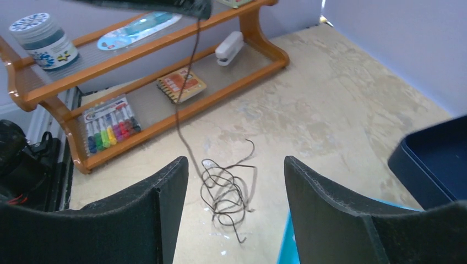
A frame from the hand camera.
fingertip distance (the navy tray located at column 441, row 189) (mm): 309
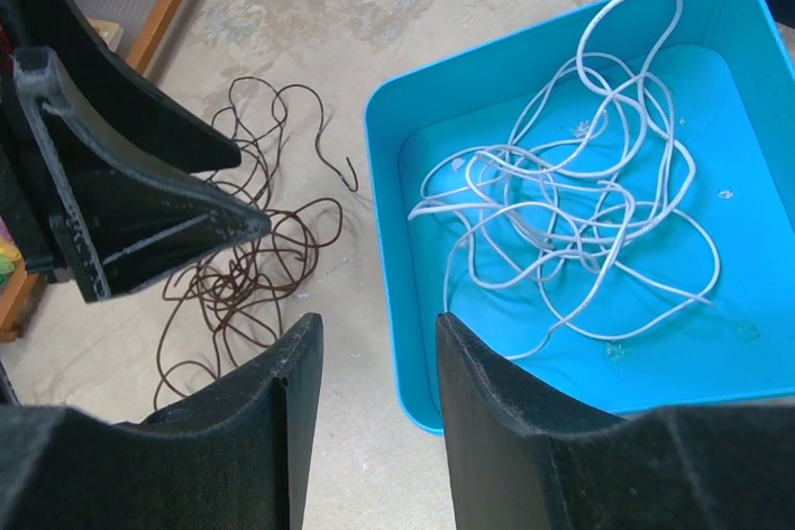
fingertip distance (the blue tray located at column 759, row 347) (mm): 185
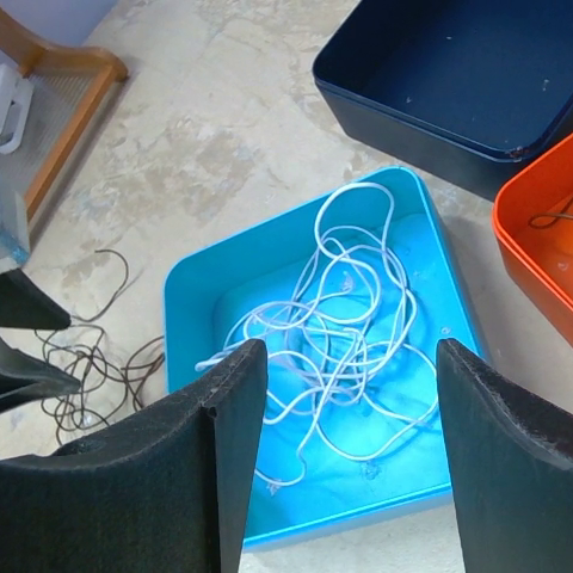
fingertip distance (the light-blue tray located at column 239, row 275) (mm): 244
